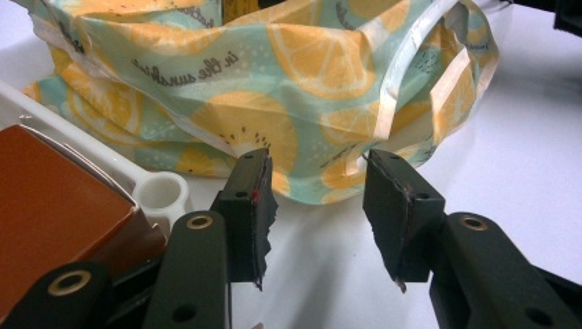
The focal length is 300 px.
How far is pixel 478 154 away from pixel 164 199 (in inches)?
6.74

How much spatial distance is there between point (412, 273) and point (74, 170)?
8.4 cm

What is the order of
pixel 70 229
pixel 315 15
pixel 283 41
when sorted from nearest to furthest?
pixel 70 229
pixel 283 41
pixel 315 15

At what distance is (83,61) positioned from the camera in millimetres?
89

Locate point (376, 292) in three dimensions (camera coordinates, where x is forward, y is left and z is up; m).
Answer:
(0.118, -0.034, -0.051)

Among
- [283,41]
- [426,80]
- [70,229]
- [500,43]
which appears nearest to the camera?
[70,229]

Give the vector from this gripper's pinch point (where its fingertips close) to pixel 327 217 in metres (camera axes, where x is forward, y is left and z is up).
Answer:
(0.024, -0.007, -0.017)

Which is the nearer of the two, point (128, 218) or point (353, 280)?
point (128, 218)

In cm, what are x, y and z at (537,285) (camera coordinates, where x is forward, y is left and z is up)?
(4.9, -4.1, -2.0)

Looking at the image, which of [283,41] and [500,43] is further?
[500,43]

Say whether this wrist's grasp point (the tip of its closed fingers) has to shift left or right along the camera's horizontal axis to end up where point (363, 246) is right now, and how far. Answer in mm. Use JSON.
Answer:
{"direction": "right", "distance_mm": 22}

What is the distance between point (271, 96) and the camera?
0.094 metres

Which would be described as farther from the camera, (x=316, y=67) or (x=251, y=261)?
(x=316, y=67)

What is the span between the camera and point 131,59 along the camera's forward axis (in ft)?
0.266

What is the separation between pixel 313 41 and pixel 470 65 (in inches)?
2.85

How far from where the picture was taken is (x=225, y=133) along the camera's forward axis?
0.094m

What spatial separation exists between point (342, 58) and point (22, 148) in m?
0.090

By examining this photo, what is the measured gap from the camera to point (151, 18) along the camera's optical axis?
3.37 inches

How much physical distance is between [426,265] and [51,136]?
0.449 feet

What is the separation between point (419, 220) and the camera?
0.226ft

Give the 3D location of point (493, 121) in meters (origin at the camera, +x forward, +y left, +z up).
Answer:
(0.195, -0.134, 0.029)

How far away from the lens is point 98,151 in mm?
97

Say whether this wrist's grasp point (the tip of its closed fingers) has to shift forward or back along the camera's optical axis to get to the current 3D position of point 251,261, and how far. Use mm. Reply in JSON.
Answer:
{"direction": "back", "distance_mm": 41}

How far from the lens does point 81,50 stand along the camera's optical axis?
8.1cm

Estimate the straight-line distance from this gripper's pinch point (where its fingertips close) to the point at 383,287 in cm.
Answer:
5.0

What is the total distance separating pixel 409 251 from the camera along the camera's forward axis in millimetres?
73
